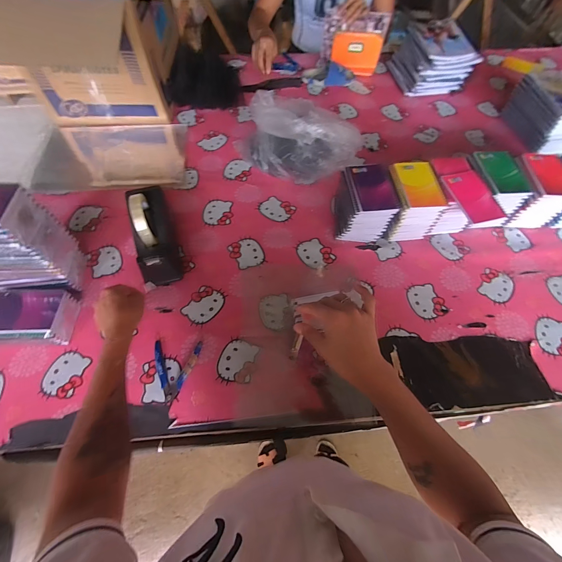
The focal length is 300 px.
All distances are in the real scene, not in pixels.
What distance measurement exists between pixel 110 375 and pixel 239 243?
386 mm

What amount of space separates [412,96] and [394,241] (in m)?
0.636

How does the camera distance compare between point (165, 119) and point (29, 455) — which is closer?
point (29, 455)

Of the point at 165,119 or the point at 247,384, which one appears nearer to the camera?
the point at 247,384

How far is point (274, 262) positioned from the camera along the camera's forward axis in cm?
68.1

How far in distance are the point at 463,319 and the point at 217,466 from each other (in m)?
1.117

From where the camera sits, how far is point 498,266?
68.7 centimetres

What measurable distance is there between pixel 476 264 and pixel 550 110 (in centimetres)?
51.6

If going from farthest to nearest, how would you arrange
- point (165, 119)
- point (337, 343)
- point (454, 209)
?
point (165, 119) → point (454, 209) → point (337, 343)

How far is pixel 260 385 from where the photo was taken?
0.549 meters

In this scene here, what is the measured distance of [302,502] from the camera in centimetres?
27.3

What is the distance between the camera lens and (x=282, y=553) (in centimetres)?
21.6

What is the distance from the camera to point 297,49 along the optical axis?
127.5 cm

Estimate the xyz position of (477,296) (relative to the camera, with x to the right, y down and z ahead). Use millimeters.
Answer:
(429, 34, 652)

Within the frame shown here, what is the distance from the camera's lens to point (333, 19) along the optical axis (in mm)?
975

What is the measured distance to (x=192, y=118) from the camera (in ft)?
3.063

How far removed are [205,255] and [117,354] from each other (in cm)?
30.6

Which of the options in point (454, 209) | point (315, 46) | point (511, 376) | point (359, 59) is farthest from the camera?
point (315, 46)

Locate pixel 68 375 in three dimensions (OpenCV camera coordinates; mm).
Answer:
(-395, 177, 555)

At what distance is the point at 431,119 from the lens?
3.129 feet

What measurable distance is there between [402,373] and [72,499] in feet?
1.716

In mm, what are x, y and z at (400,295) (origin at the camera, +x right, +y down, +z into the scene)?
(259, 32, 645)

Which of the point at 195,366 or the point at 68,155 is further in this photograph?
the point at 68,155
